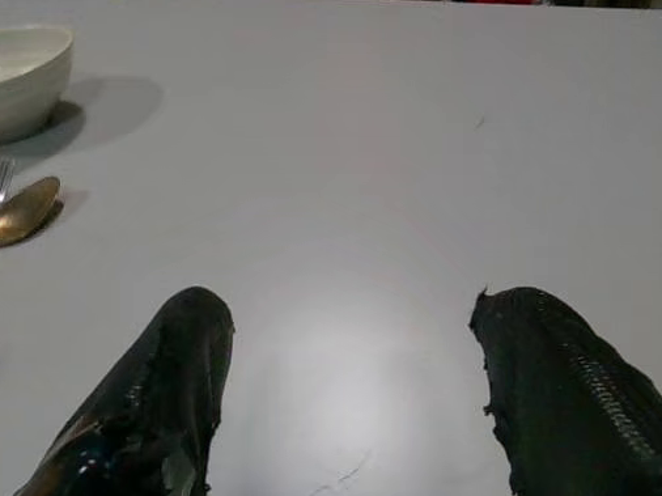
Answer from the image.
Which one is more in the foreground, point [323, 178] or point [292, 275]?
point [292, 275]

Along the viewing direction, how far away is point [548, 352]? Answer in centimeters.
7.8 centimeters

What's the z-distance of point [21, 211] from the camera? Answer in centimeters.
32.9 centimeters

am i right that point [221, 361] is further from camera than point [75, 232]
no

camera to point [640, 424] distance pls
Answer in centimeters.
6.3 centimeters

